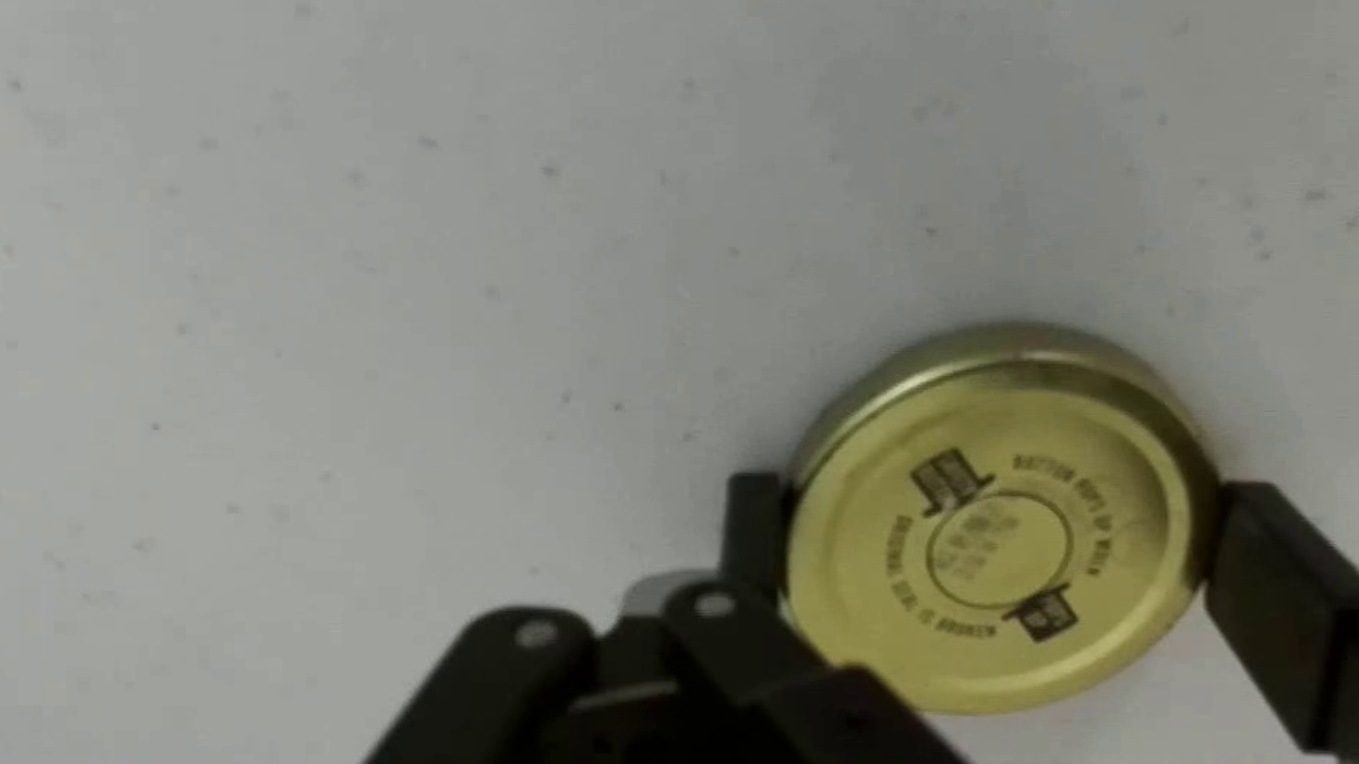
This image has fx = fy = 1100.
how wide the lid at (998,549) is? Approximately 61 mm.
